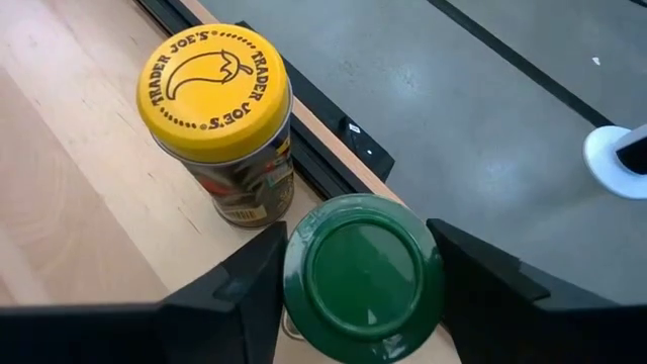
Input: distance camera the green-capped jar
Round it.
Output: Close to 9cm.
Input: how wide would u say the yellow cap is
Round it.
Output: Just about 5cm.
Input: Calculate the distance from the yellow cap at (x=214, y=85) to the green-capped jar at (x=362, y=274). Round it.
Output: Straight line: 7cm.
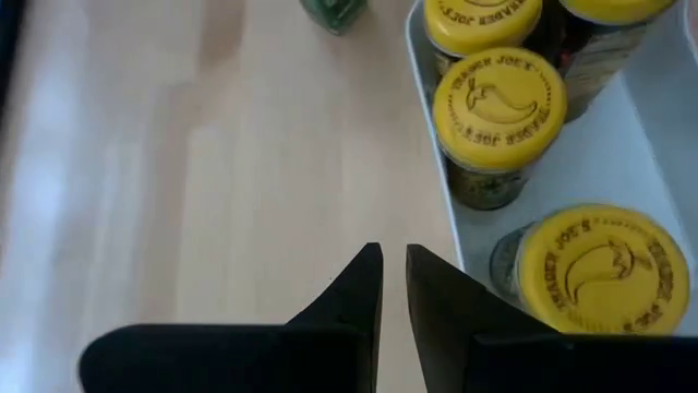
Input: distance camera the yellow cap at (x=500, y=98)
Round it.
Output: Close to 13cm.
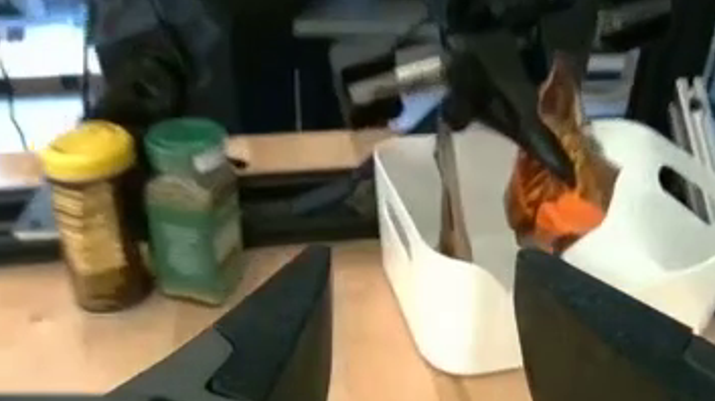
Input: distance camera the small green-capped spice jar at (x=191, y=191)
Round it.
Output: Close to 37cm.
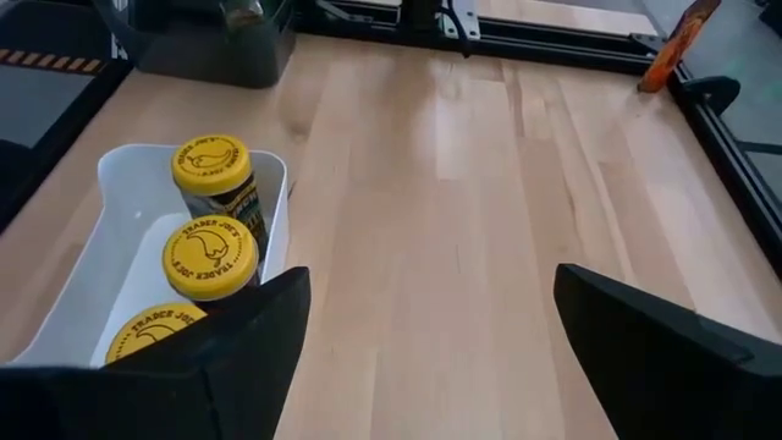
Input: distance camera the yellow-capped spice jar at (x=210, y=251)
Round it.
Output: Close to 22cm.
